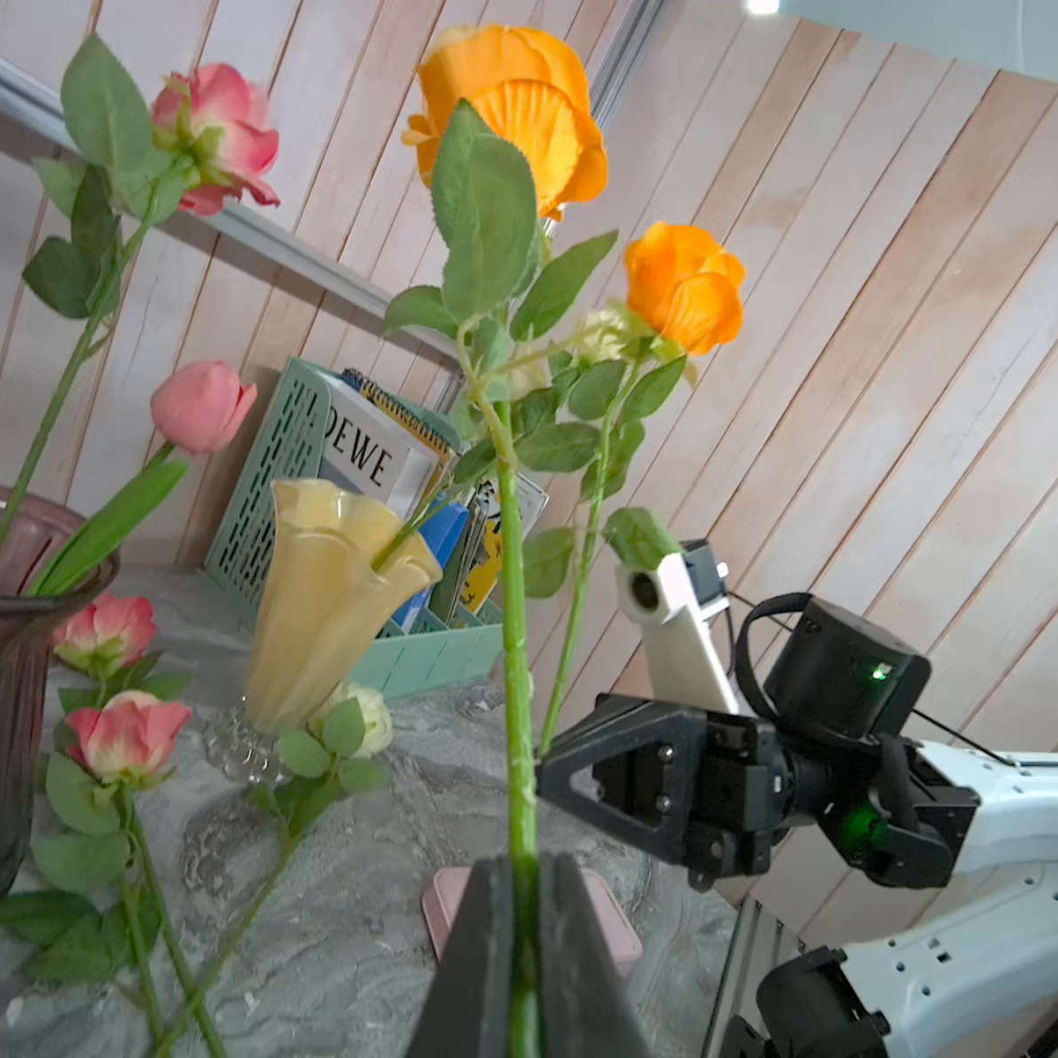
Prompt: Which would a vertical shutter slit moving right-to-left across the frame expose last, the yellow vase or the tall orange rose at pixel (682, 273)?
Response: the yellow vase

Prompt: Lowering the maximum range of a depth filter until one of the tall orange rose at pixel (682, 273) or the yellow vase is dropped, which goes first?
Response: the yellow vase

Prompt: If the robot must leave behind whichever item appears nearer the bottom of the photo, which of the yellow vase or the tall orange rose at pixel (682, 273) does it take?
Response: the tall orange rose

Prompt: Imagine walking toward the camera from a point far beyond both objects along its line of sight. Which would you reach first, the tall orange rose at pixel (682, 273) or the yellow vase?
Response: the yellow vase

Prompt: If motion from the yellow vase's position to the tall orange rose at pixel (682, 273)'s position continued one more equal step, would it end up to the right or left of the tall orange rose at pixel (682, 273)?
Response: right

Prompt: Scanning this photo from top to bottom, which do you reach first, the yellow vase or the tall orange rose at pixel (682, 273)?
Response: the tall orange rose

